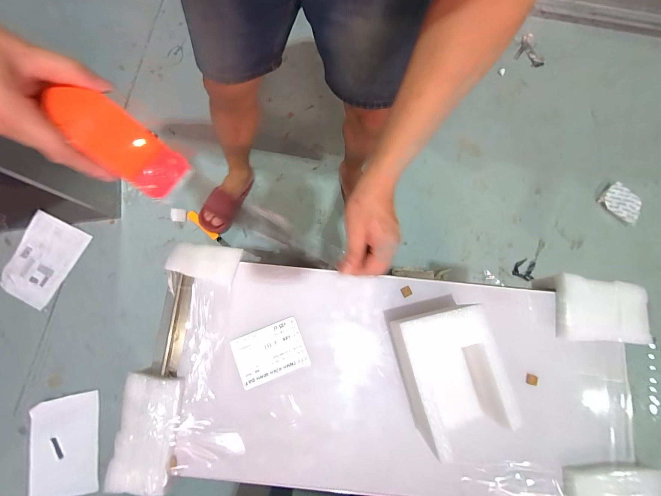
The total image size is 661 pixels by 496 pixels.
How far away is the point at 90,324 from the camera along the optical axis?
1.003m

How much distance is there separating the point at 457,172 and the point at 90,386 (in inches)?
57.53

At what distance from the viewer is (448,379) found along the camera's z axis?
1.386 feet

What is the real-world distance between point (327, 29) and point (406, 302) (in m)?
0.466

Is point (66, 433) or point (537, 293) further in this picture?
point (66, 433)

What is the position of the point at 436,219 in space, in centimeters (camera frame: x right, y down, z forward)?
(38.7, -10.5, 107.6)

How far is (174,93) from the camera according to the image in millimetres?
1177

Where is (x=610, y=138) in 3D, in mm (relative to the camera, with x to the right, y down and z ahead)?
(1055, -412, 1110)

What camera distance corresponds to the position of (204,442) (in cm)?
41.7

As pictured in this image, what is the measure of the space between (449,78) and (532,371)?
0.418 m

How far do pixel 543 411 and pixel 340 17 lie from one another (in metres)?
0.652

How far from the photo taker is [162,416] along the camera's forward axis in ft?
1.361

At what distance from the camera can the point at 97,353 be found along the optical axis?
98.4cm

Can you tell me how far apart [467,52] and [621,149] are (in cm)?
125.9

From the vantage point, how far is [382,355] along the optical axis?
17.67 inches

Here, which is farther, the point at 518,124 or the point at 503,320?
the point at 518,124

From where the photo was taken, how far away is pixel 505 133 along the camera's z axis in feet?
3.895

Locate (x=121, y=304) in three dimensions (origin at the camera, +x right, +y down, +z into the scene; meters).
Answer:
(-0.724, 0.196, 1.022)

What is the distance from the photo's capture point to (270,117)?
115.5cm

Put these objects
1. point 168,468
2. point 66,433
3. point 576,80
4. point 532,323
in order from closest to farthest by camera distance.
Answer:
point 168,468 → point 532,323 → point 66,433 → point 576,80

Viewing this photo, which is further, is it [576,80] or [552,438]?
[576,80]

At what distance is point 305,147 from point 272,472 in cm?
104.2

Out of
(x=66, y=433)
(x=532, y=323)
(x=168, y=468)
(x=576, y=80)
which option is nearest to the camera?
(x=168, y=468)
